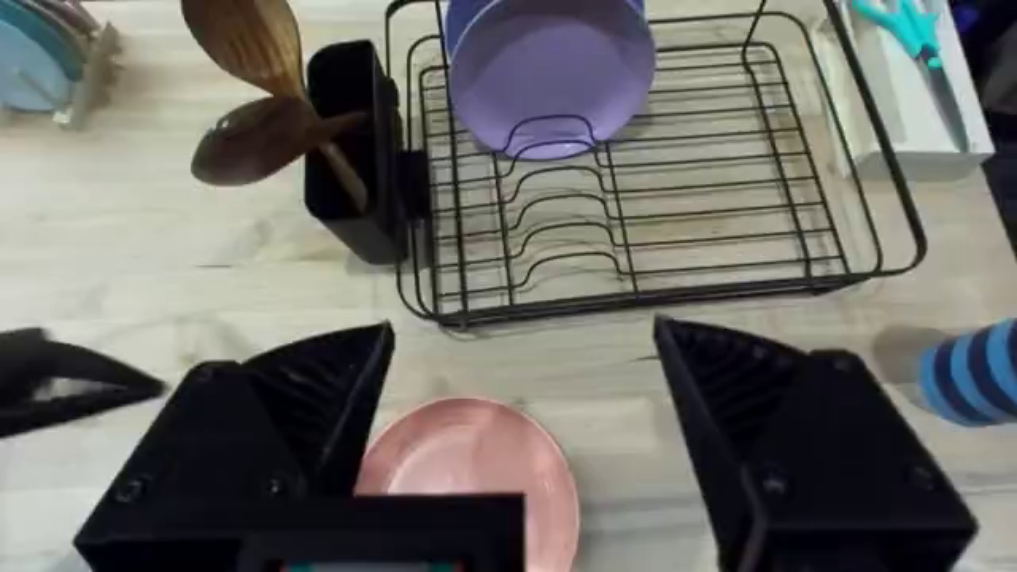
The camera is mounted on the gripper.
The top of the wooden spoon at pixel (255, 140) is 0.234m above the table.
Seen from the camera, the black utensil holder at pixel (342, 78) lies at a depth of 0.476m.
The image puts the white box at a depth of 0.512m.
